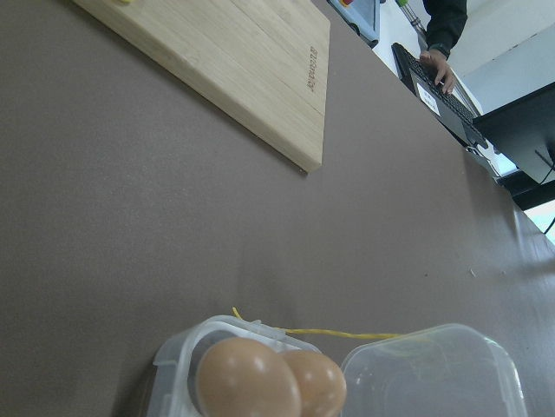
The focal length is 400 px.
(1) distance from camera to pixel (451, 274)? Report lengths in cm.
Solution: 51.7 cm
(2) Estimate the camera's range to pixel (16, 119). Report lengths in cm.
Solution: 20.8 cm
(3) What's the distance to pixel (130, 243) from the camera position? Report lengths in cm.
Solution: 22.7 cm
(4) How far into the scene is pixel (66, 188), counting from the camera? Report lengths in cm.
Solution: 21.4 cm
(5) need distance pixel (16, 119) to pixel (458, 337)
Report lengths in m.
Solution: 0.251 m
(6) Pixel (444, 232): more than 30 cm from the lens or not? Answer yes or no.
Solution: yes
